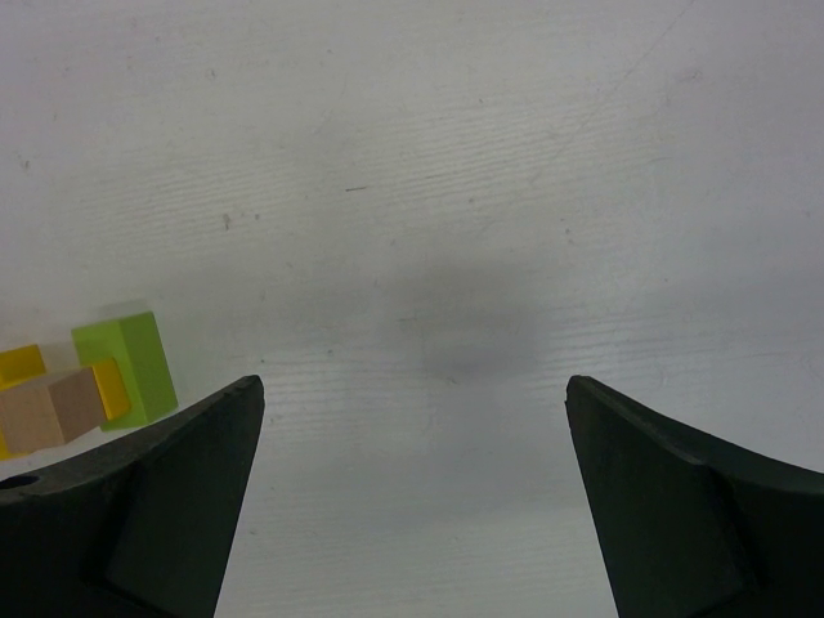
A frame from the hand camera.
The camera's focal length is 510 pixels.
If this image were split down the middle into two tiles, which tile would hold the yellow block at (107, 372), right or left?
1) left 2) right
1) left
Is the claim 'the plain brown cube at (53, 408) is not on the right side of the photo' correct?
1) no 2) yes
2) yes
